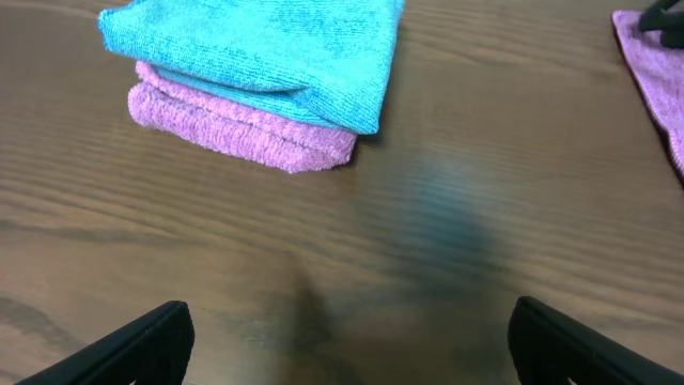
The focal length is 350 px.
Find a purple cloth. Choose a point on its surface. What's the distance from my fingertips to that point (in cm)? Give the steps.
Where the fingertips would meet: pixel (341, 316), depth ~ 9.5 cm
Purple cloth: pixel (241, 132), depth ~ 21.5 cm
Ahead = object depth - fingertip depth = 21.5 - 9.5 = 12.0 cm
Right of the fingertips ~ -6.3 cm
Down from the fingertips ~ -7.2 cm
Straight-line distance = sqrt(ahead**2 + right**2 + down**2) = sqrt(12.0**2 + (-6.3)**2 + (-7.2)**2) = 15.3 cm
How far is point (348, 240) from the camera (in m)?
0.199
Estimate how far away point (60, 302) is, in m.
0.183
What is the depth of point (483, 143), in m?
0.232
